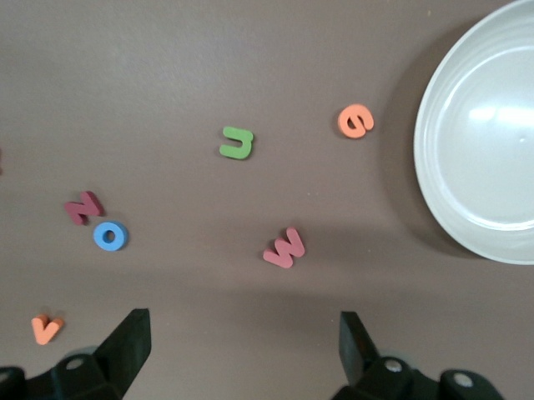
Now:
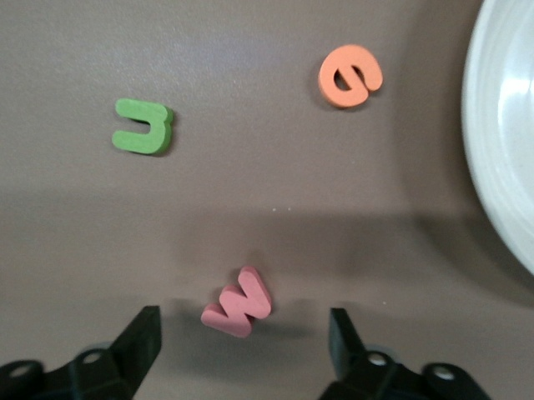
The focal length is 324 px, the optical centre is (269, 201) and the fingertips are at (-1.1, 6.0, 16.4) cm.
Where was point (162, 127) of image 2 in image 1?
[249, 144]
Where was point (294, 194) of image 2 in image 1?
[320, 185]
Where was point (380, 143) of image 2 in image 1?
[371, 158]
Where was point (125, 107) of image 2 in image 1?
[229, 132]
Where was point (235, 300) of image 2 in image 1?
[284, 245]
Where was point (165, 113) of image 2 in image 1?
[252, 136]
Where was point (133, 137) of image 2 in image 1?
[232, 149]
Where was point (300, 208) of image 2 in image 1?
[323, 194]
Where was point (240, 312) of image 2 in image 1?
[286, 252]
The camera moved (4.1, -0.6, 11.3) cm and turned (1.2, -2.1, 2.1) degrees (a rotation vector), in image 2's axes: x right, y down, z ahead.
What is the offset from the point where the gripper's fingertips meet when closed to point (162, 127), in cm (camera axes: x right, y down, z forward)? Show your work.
Match in image 1: (249, 144)
Lens distortion: small
Corrected for the turn = (249, 144) rotated by (-1.2, 2.1, -2.1) degrees = (259, 152)
Parallax in x = 259 - 162 = 97 px
Pixels from centre = 259 - 269 = -10 px
Depth = (focal length · move right - pixels from centre · move ahead) / parallax = (324 · 4.1 - (-10) · 11.3) / 97 = (1328.4 - (-113)) / 97 = 1441.4 / 97 = 14.9 cm
Right of the camera = (x - centre x) · depth / focal length = (162 - 269) · 14.9 / 324 = -4.9 cm
Down from the camera = (y - centre y) · depth / focal length = (127 - 201) · 14.9 / 324 = -3.4 cm
From the fingertips = (right, down, depth) - fingertips = (-4.9, -3.4, 14.9) - (-1.1, 6.0, 16.4) = (-3.8, -9.4, -1.5) cm
If I closed now, would that point be between the fingertips? no
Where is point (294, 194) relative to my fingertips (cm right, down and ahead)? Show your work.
Match in image 1: (320, 185)
Lens distortion: small
Corrected for the turn = (320, 185) rotated by (-1.2, 2.1, -2.1) degrees = (332, 190)
Parallax in x = 332 - 294 = 38 px
Pixels from centre = 332 - 269 = 63 px
Depth = (focal length · move right - pixels from centre · move ahead) / parallax = (324 · 4.1 - 63 · 11.3) / 38 = (1328.4 - 711.9) / 38 = 616.5 / 38 = 16.2 cm
Right of the camera = (x - centre x) · depth / focal length = (294 - 269) · 16.2 / 324 = 1.2 cm
Down from the camera = (y - centre y) · depth / focal length = (194 - 201) · 16.2 / 324 = -0.3 cm
From the fingertips = (right, down, depth) - fingertips = (1.2, -0.3, 16.2) - (-1.1, 6.0, 16.4) = (2.3, -6.3, -0.2) cm
If I closed now, would that point be between the fingertips? no
